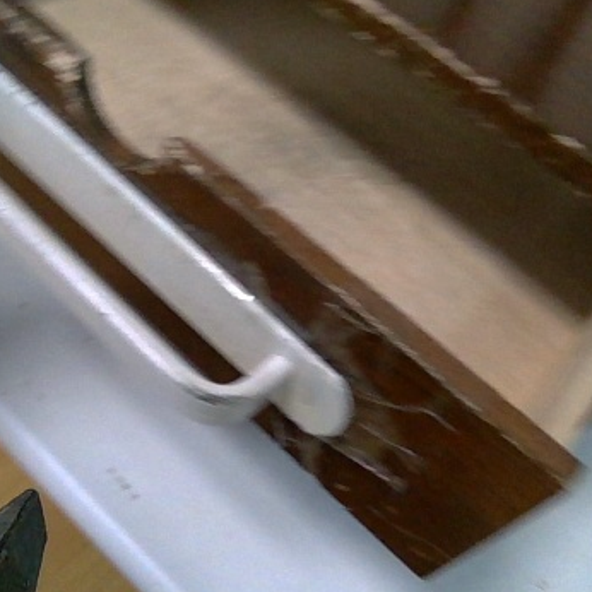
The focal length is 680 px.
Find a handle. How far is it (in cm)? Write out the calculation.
Position in the image: (281, 372)
Edge pixels: (60, 290), (146, 197)
Apparent size = sqrt((146 - 60)^2 + (290 - 197)^2) = 127 px
Actual size ≈ 3.8 cm
Depth = focal length * actual size / apparent size = 680 * 3.8 / 127 = 20.3 cm
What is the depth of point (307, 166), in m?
0.31
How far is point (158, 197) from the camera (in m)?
0.21
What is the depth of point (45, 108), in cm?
21.8
